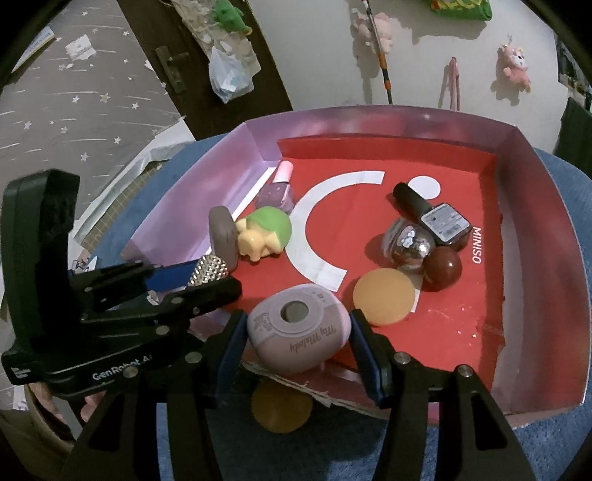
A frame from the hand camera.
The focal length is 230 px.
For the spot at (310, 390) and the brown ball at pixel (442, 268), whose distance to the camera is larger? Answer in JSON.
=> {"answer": "brown ball at pixel (442, 268)"}
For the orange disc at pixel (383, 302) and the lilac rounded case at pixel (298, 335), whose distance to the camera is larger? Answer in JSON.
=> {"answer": "orange disc"}
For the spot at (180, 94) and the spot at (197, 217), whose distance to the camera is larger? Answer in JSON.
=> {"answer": "spot at (180, 94)"}
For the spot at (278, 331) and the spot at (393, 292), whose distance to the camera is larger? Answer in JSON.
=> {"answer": "spot at (393, 292)"}
